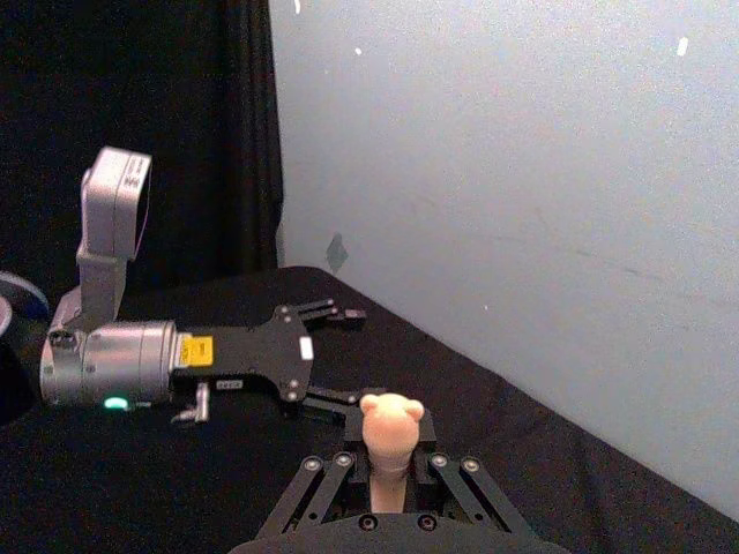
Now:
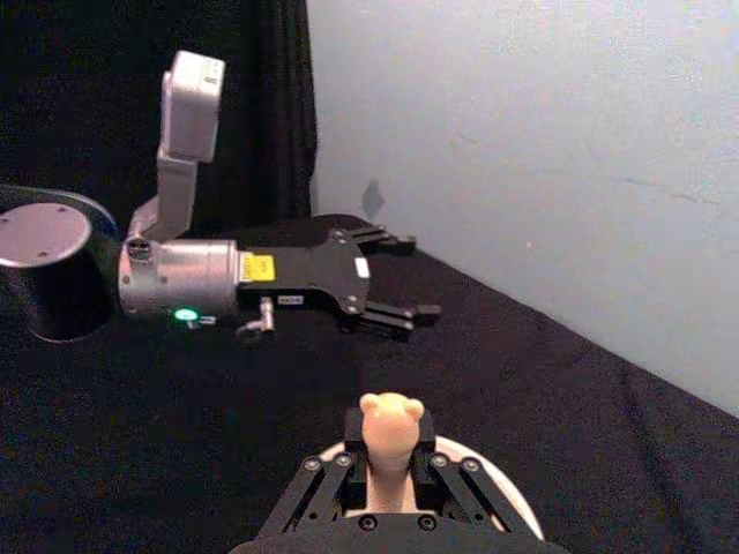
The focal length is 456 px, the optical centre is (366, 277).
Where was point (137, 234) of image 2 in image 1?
[60, 325]
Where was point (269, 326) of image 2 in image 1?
[204, 416]
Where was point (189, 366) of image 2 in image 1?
[130, 444]
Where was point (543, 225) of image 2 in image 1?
[501, 290]
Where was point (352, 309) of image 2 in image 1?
[292, 396]
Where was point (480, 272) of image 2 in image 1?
[442, 333]
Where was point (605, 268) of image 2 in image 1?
[561, 336]
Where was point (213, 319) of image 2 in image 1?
[148, 404]
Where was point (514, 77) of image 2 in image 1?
[469, 146]
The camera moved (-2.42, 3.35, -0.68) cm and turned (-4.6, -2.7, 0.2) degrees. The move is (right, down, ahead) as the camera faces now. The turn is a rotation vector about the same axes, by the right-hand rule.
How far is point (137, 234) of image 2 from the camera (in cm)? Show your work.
In image 1: (60, 325)
Lens distortion: small
Corrected for the turn = (60, 325) rotated by (4.6, 2.7, -0.2) degrees = (92, 288)
Parallax in y = 288 - 234 = 54 px
Pixels from centre = 288 - 277 = 11 px
Depth = (focal length · move down - pixels from centre · move ahead) / parallax = (456 · 3.35 - 11 · (-0.68)) / 54 = (1527.6 - (-7.48)) / 54 = 1535.08 / 54 = 28.4 cm
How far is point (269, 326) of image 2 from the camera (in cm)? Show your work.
In image 1: (204, 416)
Lens distortion: small
Corrected for the turn = (204, 416) rotated by (4.6, 2.7, -0.2) degrees = (231, 376)
Parallax in y = 376 - 326 = 50 px
Pixels from centre = 376 - 277 = 99 px
Depth = (focal length · move down - pixels from centre · move ahead) / parallax = (456 · 3.35 - 99 · (-0.68)) / 50 = (1527.6 - (-67.32)) / 50 = 1594.92 / 50 = 31.9 cm
